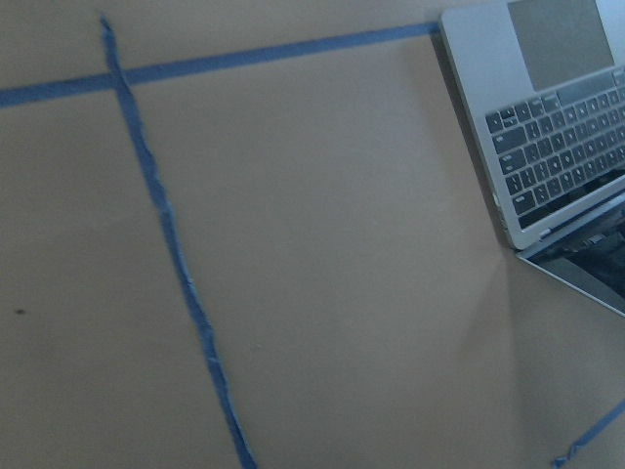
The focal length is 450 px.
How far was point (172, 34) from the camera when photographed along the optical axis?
292 mm

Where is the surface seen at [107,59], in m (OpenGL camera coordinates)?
(-0.124, 0.107, -0.273)

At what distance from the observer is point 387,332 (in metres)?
0.340

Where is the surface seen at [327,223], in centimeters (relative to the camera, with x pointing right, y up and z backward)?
(1.1, 1.0, -32.7)

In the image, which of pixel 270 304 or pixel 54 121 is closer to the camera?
pixel 54 121

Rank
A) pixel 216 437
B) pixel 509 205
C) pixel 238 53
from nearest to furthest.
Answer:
pixel 216 437, pixel 238 53, pixel 509 205

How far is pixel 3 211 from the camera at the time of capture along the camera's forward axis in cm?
24.5

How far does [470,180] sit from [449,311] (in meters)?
0.112

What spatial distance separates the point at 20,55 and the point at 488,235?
0.358 metres

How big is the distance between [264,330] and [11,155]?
178mm

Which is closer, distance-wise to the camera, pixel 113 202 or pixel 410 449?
pixel 113 202

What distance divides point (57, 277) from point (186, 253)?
7.1 centimetres

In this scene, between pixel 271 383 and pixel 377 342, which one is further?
pixel 377 342

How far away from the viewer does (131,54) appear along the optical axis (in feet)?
0.918

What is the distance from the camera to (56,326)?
25.0cm

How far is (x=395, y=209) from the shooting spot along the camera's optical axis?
13.87 inches

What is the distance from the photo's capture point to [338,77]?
34.0cm

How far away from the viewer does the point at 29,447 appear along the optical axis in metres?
0.240

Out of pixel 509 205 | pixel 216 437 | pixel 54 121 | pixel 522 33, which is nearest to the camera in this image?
pixel 54 121

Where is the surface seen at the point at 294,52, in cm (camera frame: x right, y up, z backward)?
(-1.3, 13.3, -32.6)

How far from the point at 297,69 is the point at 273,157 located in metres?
0.069

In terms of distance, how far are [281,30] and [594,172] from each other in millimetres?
333

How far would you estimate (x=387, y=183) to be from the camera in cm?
35.1
